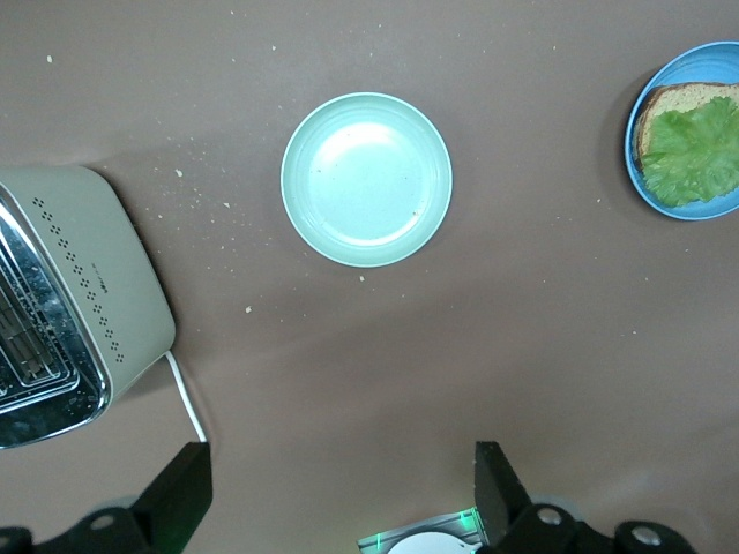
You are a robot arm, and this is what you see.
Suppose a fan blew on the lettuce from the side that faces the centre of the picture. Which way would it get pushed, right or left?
right
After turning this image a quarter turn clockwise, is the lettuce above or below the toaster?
below
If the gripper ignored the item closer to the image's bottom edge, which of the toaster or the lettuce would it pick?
the lettuce
